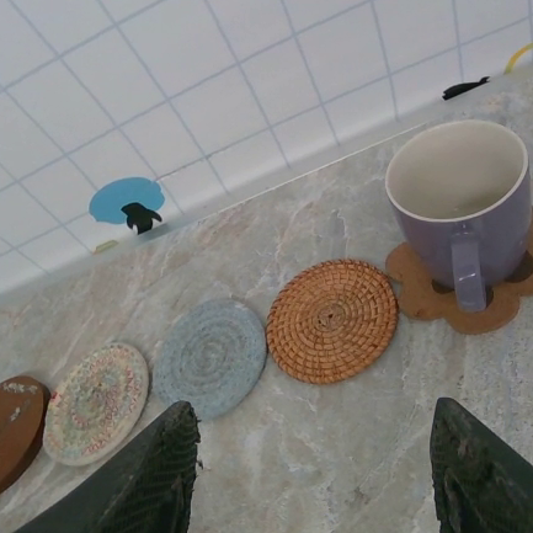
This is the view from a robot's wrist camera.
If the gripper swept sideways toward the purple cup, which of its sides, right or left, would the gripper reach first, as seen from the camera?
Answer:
left
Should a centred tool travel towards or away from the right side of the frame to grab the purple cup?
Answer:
towards
